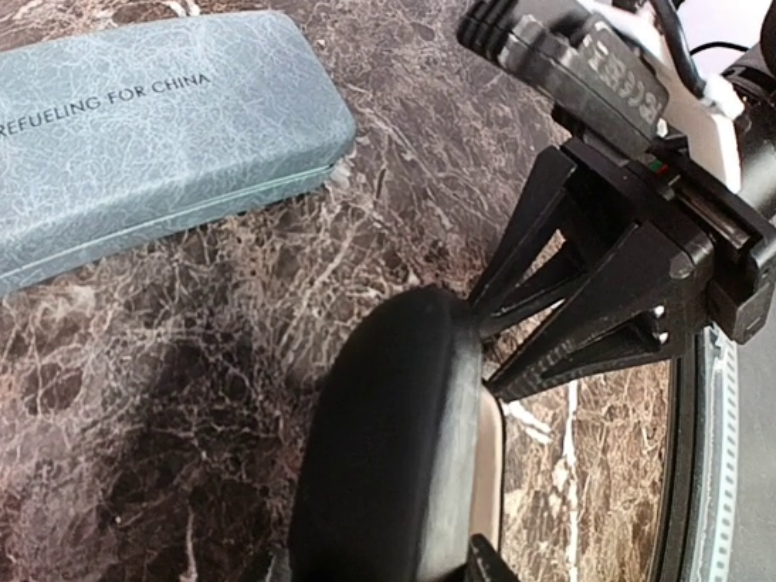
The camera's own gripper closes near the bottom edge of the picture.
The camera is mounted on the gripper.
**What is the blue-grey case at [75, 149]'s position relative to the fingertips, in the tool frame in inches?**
The blue-grey case at [75, 149] is 3.1 inches left, 3.1 inches up and 2.1 inches forward.

